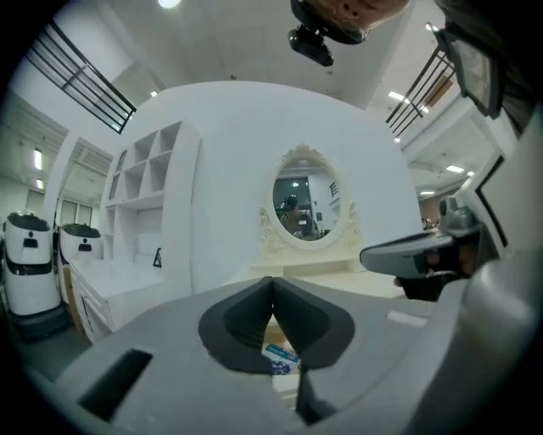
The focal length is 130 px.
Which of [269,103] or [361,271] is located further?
[269,103]

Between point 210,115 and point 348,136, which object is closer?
point 348,136

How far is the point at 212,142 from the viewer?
95.9cm

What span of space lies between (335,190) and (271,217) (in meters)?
0.486

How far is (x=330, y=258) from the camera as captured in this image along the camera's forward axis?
2.161 ft

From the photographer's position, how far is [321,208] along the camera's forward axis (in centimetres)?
81.5

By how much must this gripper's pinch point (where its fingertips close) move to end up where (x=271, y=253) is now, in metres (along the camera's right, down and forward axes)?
(-0.016, 0.173, 0.633)

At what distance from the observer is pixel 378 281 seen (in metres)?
0.435

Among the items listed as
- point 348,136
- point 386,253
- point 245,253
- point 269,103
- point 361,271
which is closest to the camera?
point 386,253

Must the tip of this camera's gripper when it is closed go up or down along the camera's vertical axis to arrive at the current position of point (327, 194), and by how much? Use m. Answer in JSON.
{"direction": "up", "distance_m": 0.200}

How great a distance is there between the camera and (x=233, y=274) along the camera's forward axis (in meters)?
0.764

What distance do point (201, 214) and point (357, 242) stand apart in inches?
42.13

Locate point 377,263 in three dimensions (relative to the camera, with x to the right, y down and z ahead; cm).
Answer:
(11.0, 5.0, 10.7)

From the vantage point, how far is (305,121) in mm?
928

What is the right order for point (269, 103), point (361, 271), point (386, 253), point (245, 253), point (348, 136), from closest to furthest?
point (386, 253) < point (361, 271) < point (245, 253) < point (348, 136) < point (269, 103)

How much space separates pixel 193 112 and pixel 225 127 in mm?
586

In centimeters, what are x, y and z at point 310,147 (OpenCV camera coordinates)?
(28.1, -49.7, 85.1)

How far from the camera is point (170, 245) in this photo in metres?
0.641

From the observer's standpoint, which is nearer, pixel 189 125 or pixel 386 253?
pixel 386 253

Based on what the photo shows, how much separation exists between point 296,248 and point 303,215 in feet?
0.711

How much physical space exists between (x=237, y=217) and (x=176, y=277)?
1.803ft

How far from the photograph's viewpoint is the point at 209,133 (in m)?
0.980

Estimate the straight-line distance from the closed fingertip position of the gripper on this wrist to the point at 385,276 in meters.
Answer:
0.684

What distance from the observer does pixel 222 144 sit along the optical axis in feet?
3.094

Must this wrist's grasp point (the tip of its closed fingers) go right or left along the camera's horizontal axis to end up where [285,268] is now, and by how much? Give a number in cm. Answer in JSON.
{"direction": "right", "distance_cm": 5.9}

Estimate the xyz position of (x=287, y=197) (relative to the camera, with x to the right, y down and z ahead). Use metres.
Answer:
(0.097, -0.119, 0.837)

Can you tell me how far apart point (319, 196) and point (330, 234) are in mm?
258
